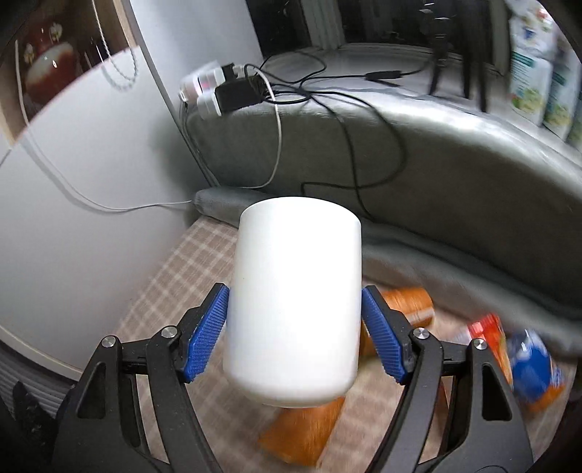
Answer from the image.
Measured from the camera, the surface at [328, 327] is 84mm away.
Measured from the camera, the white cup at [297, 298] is 86mm away.
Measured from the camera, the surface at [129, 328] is 304mm away.
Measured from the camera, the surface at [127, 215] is 358mm away.
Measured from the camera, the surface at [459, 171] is 160mm away.
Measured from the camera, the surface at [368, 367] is 212mm away.
